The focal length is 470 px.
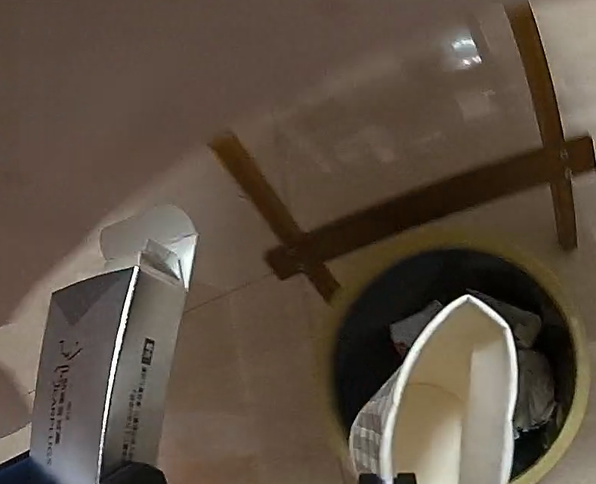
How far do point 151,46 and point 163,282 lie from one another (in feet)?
0.257

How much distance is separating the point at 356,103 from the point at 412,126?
0.122 m

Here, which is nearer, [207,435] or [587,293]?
[587,293]

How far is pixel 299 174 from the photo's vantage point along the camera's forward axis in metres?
0.800

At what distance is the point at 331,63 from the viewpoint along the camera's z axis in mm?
170

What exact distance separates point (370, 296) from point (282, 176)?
0.435 m

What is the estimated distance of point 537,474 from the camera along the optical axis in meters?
0.282

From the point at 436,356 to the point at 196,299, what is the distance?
0.744 meters

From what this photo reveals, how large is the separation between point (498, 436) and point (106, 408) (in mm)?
120

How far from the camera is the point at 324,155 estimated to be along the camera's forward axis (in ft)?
2.587

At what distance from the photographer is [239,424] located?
2.331 ft

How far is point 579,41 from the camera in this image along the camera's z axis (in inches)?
25.19

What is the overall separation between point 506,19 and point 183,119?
0.775m

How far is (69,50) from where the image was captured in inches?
4.97

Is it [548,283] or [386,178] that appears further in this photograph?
[386,178]

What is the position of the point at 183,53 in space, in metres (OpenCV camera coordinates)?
(-0.040, -0.065, 0.144)

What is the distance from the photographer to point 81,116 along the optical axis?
0.154 m

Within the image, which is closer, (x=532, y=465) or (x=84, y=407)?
(x=84, y=407)

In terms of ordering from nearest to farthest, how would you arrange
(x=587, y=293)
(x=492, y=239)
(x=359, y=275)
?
1. (x=492, y=239)
2. (x=359, y=275)
3. (x=587, y=293)

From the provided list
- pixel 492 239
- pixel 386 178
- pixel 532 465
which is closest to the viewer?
pixel 532 465

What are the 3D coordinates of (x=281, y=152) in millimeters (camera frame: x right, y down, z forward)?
(-34, -165, 838)

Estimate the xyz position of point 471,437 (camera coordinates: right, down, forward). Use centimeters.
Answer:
(5.3, 5.9, 12.4)

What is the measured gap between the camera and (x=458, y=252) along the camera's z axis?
15.52 inches
